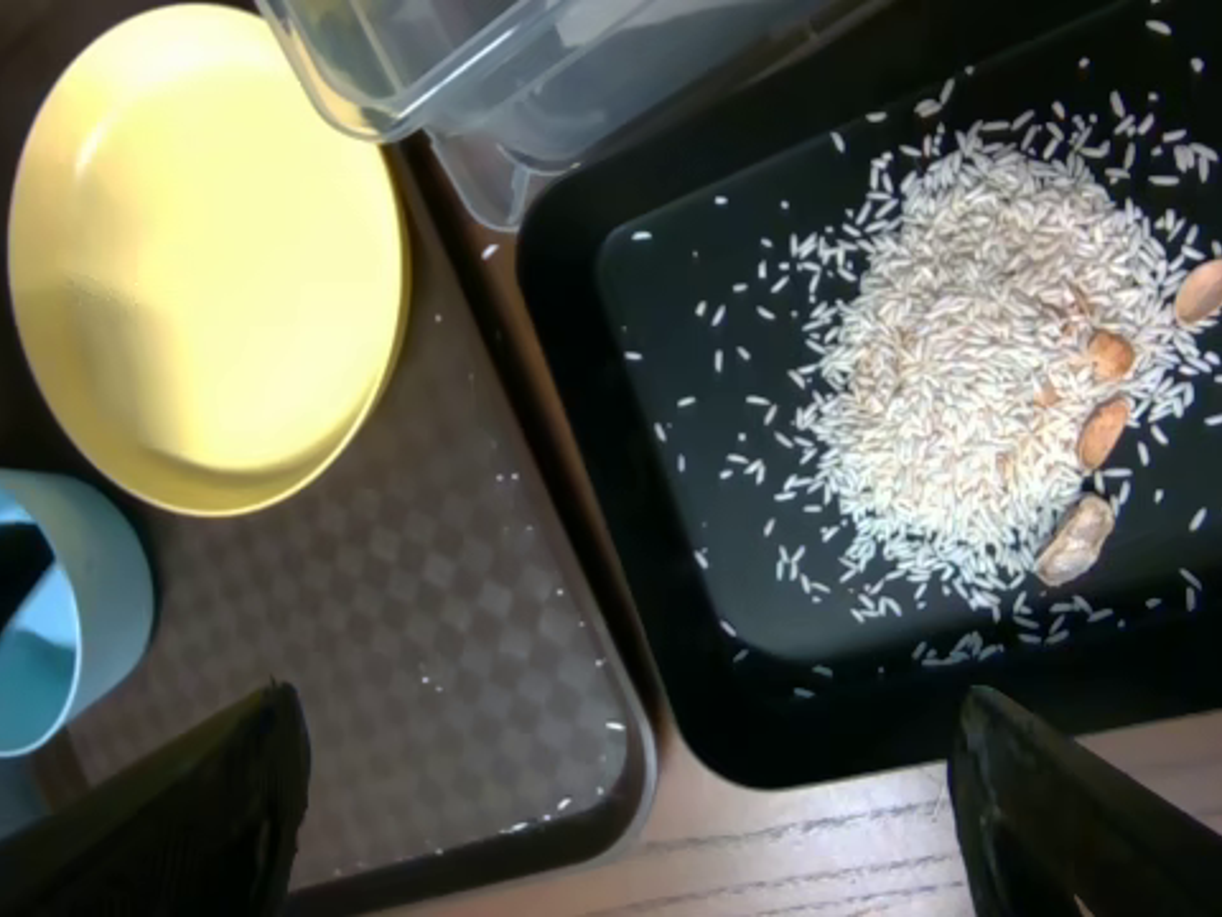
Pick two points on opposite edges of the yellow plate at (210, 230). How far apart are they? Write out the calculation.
Physical size ≈ 17.9 cm
Edges: (49, 99), (350, 435)
Apparent size = √((350 − 49)² + (435 − 99)²) = 451 px
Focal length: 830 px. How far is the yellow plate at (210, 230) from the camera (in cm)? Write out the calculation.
Depth = focal length × physical size / apparent size = 830 × 17.9 / 451 = 32.9 cm
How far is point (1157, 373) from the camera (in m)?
0.224
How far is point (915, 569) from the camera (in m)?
0.253
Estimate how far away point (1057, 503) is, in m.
0.236
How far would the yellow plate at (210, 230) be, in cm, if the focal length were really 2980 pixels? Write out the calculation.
Depth = focal length × physical size / apparent size = 2980 × 17.9 / 451 = 118.3 cm
